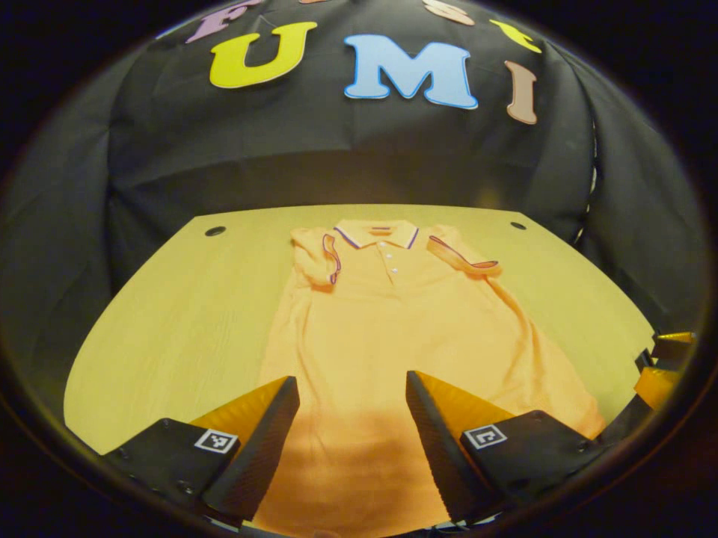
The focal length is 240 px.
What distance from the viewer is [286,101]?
489 millimetres

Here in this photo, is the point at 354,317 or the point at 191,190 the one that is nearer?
the point at 354,317

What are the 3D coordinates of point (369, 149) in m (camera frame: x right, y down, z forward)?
(0.031, -0.378, 0.587)

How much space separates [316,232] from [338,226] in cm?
5.6

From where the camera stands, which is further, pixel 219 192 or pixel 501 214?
pixel 501 214

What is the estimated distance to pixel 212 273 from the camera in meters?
0.384

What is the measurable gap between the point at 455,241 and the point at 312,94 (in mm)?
585

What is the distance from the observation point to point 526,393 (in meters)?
0.188

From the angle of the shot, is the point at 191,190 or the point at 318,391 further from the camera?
the point at 191,190

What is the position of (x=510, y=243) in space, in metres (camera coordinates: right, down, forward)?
(0.383, -0.073, 0.515)

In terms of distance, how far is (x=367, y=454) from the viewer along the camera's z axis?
150 mm

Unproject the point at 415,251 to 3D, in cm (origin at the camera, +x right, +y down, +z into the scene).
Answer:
(10.9, -3.9, 45.0)

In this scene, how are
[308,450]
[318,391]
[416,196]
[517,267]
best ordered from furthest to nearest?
[416,196], [517,267], [318,391], [308,450]

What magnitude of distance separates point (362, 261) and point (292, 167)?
0.406 metres

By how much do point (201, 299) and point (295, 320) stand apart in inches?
6.92

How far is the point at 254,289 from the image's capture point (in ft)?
1.152

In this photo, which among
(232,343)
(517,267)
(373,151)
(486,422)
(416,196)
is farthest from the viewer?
(416,196)

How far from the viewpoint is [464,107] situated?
1.640 ft

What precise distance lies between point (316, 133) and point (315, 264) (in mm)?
448

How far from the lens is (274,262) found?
0.419m

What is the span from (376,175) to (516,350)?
0.601 meters

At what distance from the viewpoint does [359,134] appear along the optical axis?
0.559 metres

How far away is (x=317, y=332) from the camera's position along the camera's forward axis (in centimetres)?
28.3
